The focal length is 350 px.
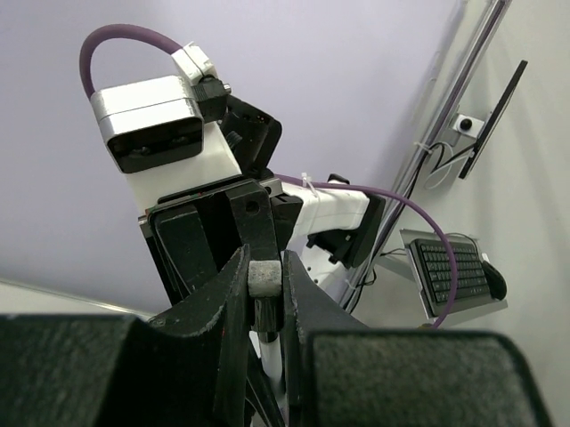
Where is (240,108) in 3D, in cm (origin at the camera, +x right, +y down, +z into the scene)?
(-3.1, -7.6, 24.6)

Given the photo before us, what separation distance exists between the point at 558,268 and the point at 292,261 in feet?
4.216

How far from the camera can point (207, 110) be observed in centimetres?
16.9

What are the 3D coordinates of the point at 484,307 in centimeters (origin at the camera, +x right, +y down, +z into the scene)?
(46.9, 21.4, 80.8)

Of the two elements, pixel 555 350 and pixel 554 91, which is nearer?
pixel 554 91

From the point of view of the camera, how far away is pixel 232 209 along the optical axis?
0.573ft

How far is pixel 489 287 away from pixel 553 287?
1.428 feet

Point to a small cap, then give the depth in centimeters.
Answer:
(264,278), 12.1 centimeters

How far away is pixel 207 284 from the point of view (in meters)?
0.103

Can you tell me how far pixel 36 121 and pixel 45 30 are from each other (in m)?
0.161

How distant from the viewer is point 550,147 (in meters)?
0.930

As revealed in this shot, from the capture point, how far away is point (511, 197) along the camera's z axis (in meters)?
0.963

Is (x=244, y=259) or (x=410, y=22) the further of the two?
(x=410, y=22)

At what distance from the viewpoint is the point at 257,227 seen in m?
0.181

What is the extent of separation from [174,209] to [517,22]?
97.8 centimetres

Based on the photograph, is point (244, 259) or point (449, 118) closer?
point (244, 259)

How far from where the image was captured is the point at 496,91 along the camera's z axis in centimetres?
85.3

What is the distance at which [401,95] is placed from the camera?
2.446ft
